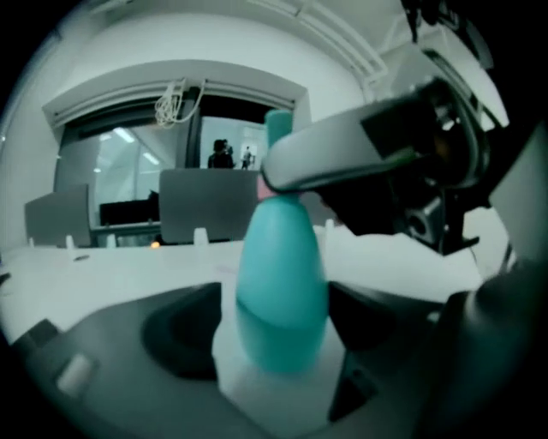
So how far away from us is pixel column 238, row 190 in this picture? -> The depth of pixel column 238, row 190 is 418 millimetres.
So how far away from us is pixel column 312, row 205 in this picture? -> The depth of pixel column 312, row 205 is 545 millimetres.
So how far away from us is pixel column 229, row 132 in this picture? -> The depth of pixel column 229, row 132 is 963 millimetres.
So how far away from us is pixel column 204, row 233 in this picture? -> The depth of pixel column 204, row 233 is 384 millimetres.
